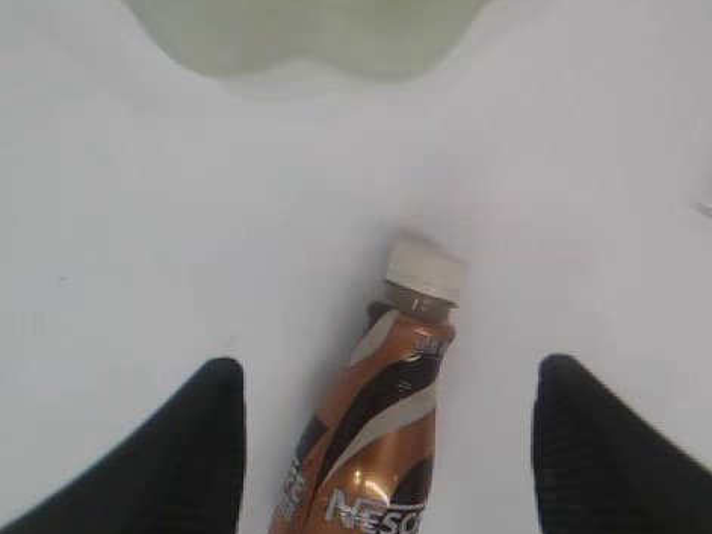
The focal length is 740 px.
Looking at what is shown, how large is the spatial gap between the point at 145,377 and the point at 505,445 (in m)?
0.164

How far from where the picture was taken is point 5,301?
32.2 centimetres

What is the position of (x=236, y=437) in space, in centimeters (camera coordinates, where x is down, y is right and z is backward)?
(2.6, -1.8, -11.5)

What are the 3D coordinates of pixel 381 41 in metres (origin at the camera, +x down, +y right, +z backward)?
(-0.097, 0.011, -0.315)

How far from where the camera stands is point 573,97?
1.062 feet

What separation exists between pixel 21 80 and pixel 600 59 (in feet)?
0.810

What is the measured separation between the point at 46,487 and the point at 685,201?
0.309 metres

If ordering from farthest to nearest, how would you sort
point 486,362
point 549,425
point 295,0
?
point 486,362
point 295,0
point 549,425

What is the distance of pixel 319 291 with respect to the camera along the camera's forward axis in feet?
1.082

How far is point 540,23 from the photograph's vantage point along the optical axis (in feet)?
1.043

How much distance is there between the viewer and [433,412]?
0.993 ft

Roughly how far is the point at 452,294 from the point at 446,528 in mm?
121

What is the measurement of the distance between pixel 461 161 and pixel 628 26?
9.4 cm

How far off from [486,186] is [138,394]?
17.7 cm

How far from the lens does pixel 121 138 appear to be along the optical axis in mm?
315

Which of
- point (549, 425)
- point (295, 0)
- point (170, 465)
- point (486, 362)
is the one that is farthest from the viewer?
point (486, 362)

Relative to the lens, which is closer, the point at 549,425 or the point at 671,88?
the point at 549,425

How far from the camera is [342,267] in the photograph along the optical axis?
329mm

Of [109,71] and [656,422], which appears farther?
[656,422]

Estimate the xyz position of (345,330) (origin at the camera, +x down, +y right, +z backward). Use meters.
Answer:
(0.028, -0.005, -0.333)

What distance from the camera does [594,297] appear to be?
33.8 cm

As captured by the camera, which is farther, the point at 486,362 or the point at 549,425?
the point at 486,362

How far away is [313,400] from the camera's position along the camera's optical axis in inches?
13.27
